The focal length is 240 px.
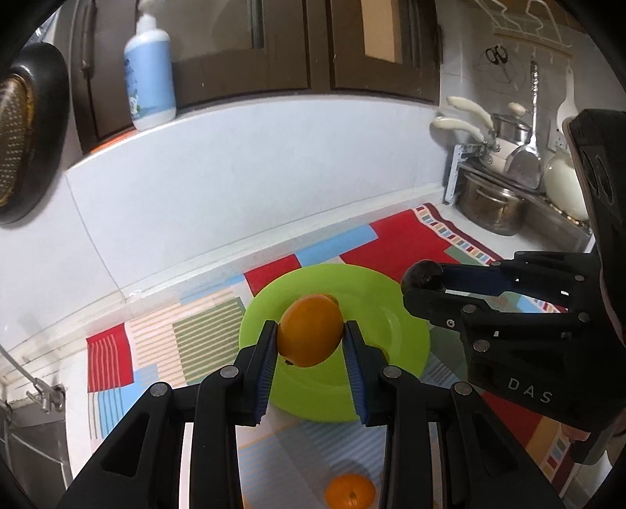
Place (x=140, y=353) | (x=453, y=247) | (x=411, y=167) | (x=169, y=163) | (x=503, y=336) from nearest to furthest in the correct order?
(x=503, y=336)
(x=169, y=163)
(x=140, y=353)
(x=453, y=247)
(x=411, y=167)

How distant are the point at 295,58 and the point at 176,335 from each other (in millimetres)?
443

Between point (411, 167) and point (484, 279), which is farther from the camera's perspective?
point (411, 167)

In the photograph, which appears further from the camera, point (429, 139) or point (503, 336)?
point (429, 139)

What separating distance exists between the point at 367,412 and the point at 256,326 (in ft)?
0.723

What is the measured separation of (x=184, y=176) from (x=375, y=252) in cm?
31.0

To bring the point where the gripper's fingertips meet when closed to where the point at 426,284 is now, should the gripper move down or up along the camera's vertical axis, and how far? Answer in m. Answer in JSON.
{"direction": "up", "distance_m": 0.023}

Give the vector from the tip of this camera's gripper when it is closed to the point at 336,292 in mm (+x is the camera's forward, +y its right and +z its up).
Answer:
(189, 36, -1)

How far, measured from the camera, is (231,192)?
0.291m

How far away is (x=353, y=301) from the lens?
1.008 ft

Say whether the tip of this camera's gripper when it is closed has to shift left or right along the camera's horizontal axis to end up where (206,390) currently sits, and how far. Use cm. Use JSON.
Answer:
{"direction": "left", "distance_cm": 3.3}

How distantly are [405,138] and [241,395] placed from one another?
47.8 centimetres

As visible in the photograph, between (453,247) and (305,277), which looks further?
(453,247)

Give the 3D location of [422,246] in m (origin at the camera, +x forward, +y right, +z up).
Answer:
(0.402, 0.204, 0.034)

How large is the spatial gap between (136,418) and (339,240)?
14.95 inches

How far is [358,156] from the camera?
1.193 feet

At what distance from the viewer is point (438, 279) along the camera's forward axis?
5.24 inches

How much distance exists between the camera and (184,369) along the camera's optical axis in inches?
9.40

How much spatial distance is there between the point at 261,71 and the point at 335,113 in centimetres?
13.1

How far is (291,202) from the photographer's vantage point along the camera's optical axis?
34.9 centimetres

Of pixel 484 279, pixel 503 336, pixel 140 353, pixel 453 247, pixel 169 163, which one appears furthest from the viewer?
pixel 453 247

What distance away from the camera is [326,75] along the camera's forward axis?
0.311 meters

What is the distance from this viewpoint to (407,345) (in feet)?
0.794

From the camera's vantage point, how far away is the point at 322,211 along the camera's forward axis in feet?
1.282

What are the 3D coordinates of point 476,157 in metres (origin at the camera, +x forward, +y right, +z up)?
(0.448, 0.414, 0.270)

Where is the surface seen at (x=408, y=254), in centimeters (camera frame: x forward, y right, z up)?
(38.6, 16.7, 1.9)

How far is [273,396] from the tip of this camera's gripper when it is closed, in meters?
0.120
